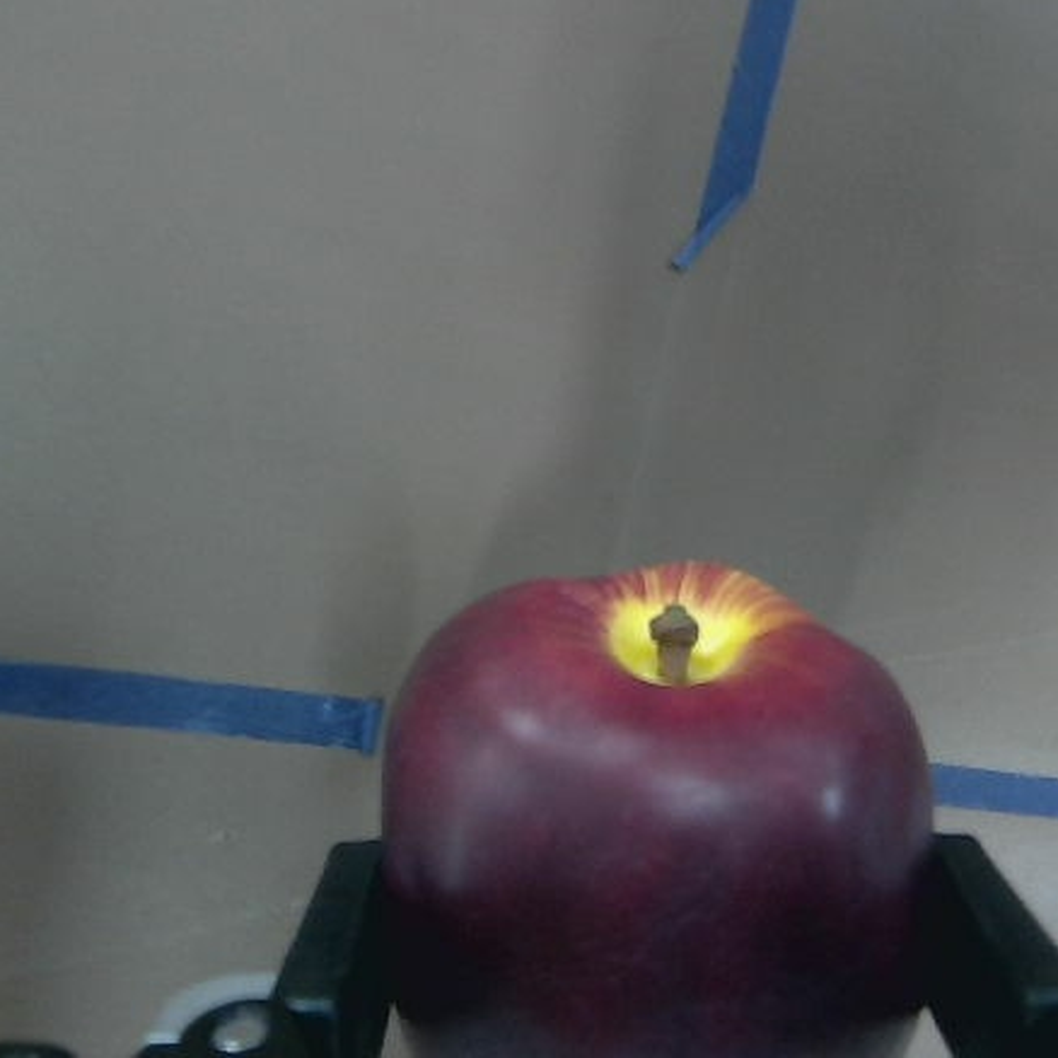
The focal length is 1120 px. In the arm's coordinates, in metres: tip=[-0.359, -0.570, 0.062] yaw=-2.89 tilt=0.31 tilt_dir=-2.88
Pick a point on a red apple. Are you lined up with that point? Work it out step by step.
Red apple: pixel (660, 786)
Where the gripper would land: (649, 884)
Gap right in the image: about -0.005 m
Gap up in the image: about 0.021 m
Image right, in the arm's axes = (cos(yaw), sin(yaw)) = (cos(-2.89), sin(-2.89)) = (-0.969, -0.249)
Image up, in the arm's axes = (-sin(yaw), cos(yaw)) = (0.249, -0.969)
Move = gap right * image right + gap up * image up = -0.005 * (-0.969, -0.249) + 0.021 * (0.249, -0.969) = (0.010, -0.019) m
Goal = tip + move = (-0.359, -0.570) + (0.010, -0.019) = (-0.349, -0.589) m
Length of the move = sqrt(0.010^2 + (-0.019)^2) = 0.021 m
Lined up (within 0.02 m)? 0.021 >= 0.02, so no
